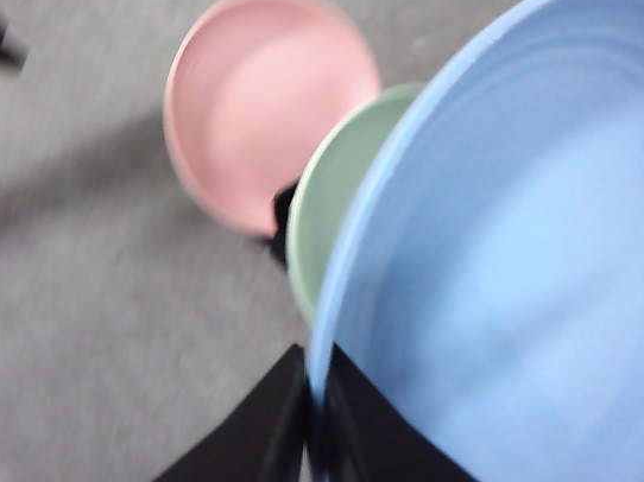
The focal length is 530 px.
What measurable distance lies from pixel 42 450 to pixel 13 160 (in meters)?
0.28

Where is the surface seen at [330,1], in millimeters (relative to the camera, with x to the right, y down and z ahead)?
(11, -308, 687)

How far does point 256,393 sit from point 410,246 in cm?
6.6

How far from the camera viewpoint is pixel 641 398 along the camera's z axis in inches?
7.22

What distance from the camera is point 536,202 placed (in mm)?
161

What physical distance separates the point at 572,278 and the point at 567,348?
0.074 feet

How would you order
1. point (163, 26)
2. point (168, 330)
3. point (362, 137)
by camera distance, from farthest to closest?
point (163, 26) > point (168, 330) > point (362, 137)

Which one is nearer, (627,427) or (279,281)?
(627,427)

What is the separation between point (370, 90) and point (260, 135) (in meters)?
0.10

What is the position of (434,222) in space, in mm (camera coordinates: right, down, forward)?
(31, -5, 148)

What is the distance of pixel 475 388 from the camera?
0.16m

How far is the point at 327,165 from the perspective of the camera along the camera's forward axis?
338 mm

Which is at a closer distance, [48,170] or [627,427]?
[627,427]

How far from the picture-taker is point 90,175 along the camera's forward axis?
1.648ft

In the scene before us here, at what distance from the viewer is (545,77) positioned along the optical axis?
0.15 metres

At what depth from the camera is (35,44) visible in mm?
595

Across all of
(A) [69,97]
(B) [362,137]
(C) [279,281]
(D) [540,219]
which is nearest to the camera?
(D) [540,219]

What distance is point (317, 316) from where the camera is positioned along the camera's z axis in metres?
0.10

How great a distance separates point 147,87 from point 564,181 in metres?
0.51

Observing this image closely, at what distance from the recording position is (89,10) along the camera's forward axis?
636 mm

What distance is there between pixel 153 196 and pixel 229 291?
4.95 inches

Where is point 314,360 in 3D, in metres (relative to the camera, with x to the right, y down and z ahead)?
(-0.001, 0.023, 0.103)

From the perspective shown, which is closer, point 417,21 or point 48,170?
point 48,170
